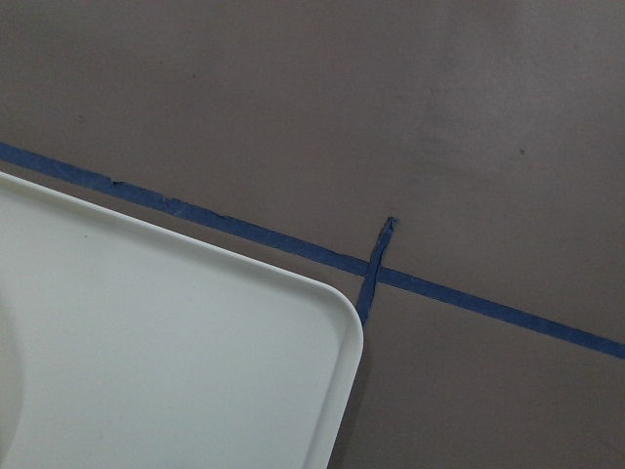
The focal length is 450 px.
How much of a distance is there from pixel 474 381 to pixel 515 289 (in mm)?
66

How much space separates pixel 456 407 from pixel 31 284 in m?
0.262

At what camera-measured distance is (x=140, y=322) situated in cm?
26.0

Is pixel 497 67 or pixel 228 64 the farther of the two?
pixel 497 67

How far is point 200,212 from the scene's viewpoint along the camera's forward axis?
0.273m

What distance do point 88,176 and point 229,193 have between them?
0.082m

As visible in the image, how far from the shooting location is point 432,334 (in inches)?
11.33

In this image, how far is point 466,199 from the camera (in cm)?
30.0

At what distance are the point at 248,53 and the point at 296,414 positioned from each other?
0.224 m

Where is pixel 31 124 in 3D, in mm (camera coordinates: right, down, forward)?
(-163, -65, 263)

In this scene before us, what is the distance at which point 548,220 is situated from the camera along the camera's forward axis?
30.8 cm

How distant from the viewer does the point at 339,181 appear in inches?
11.34

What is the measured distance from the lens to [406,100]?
0.987 ft

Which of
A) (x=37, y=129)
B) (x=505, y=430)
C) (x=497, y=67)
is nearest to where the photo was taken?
(x=37, y=129)

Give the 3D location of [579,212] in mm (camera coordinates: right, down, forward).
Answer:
(184, -17, 313)

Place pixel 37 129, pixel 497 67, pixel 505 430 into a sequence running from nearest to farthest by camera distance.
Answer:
pixel 37 129 < pixel 505 430 < pixel 497 67

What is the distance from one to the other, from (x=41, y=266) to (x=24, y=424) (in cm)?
8.6

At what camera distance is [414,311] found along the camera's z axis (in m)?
0.287

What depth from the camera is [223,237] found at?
27.3cm

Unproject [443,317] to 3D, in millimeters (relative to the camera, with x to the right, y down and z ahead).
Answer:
(83, 51, 290)

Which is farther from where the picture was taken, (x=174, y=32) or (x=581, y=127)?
(x=581, y=127)

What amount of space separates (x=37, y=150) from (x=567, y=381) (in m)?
0.360

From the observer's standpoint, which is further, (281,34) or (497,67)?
(497,67)
